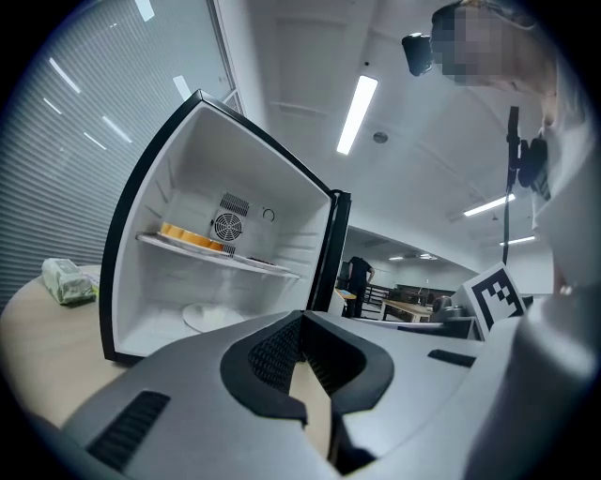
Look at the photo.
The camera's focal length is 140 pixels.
Q1. For my lab report, what is the width of the fan grille?
A1. 8.2 centimeters

Q2. Guess how far the fan grille is from the lens.
A2. 38.7 centimeters

